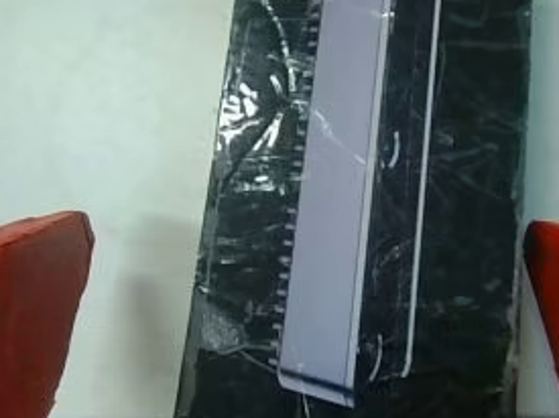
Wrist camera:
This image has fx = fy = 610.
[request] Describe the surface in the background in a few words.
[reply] A plain, pale whitish surface
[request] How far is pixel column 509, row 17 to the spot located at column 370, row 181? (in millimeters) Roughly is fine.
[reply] Best guess: 41mm.
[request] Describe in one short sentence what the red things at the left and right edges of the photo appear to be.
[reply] They appear to be the fingers of a gripper.
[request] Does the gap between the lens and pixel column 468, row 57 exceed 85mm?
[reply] Yes.
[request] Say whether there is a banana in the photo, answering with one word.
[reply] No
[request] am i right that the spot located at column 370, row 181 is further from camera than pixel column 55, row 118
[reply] No.
